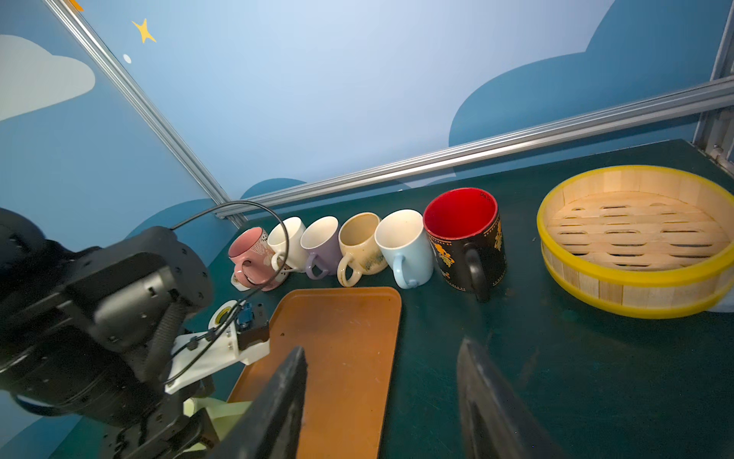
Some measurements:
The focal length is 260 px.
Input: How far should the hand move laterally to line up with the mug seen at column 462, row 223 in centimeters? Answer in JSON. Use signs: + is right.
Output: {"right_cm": 15.3}
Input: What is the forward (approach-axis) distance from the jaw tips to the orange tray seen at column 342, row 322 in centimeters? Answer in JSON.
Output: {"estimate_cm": 25.5}
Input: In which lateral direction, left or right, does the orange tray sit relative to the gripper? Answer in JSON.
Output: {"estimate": "left"}
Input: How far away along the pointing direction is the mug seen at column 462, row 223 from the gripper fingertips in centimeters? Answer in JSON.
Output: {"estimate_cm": 31.2}
